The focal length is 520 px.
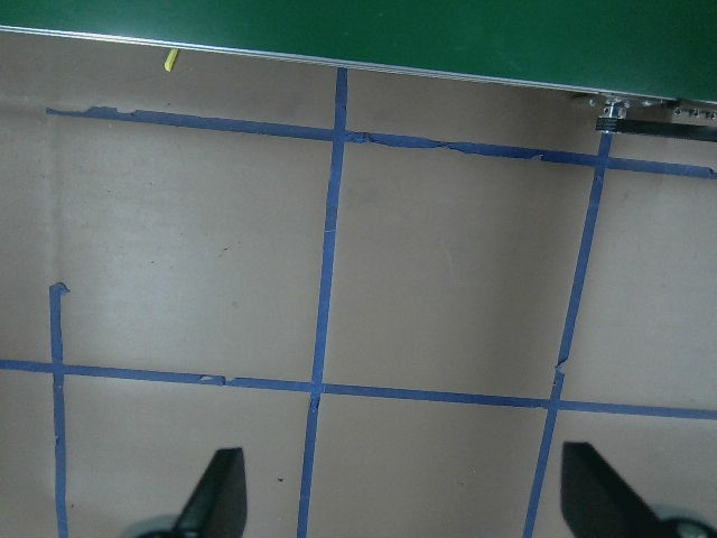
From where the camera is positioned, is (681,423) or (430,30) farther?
(681,423)

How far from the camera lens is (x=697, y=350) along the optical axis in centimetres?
51.9

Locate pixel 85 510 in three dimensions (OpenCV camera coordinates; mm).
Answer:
(-287, 250, 533)

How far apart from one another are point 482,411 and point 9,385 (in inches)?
18.28

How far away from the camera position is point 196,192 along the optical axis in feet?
1.52

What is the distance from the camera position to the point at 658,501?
55.7cm

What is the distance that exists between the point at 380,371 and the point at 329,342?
2.29 inches

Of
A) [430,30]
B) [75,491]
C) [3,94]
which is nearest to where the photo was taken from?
[430,30]

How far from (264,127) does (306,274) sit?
13.7 centimetres

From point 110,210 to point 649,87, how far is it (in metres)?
0.46

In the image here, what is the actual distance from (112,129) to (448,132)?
11.55 inches

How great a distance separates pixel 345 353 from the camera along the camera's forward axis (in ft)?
1.66

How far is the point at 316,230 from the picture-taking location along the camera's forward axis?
476 millimetres

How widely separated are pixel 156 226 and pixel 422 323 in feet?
0.86

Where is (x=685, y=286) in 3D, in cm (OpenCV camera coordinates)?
(31.3, 1.8, 50.2)

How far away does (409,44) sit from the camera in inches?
14.73

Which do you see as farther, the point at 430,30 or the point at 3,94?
the point at 3,94

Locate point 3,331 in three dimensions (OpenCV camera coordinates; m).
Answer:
(-0.339, 0.059, 0.486)

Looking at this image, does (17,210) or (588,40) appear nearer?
(588,40)

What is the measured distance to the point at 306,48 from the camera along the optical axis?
1.217 ft

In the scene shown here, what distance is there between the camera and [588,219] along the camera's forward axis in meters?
0.48

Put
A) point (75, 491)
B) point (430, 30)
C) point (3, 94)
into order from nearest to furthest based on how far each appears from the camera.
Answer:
point (430, 30) < point (3, 94) < point (75, 491)

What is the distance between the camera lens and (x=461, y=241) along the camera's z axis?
483 millimetres
